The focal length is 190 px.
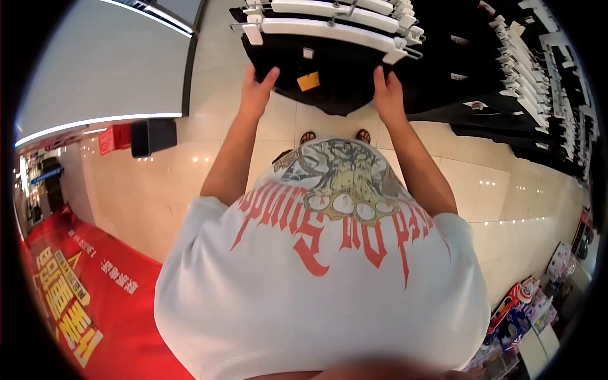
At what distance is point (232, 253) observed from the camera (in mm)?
166

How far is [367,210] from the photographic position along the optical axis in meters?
0.224

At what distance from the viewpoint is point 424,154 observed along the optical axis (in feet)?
1.080

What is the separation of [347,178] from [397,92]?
0.751 feet

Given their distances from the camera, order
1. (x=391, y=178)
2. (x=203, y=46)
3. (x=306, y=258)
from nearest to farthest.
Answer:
(x=306, y=258)
(x=391, y=178)
(x=203, y=46)

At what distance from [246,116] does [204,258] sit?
11.82 inches

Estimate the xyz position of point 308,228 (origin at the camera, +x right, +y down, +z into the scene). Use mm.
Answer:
(-1, 43, 189)

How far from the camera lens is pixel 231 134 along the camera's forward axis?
1.207 feet

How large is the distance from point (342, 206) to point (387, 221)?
5.5 cm

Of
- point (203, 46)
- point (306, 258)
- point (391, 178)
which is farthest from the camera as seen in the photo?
point (203, 46)

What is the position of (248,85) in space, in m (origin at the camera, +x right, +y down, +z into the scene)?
(-0.129, -0.209, 0.353)

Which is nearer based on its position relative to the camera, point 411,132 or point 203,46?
point 411,132

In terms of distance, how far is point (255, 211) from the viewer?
21.3 cm

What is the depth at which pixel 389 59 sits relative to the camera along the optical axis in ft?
0.851

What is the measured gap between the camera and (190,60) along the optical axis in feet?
3.870

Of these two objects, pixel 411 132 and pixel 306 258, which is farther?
pixel 411 132

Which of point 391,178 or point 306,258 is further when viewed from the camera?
point 391,178

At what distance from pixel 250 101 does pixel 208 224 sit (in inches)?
10.51

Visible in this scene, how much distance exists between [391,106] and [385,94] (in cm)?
2.7

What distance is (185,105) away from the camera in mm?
1323

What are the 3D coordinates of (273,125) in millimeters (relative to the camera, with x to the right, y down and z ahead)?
(-269, -441, 1372)

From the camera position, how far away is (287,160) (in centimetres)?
35.4

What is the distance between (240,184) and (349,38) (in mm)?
353
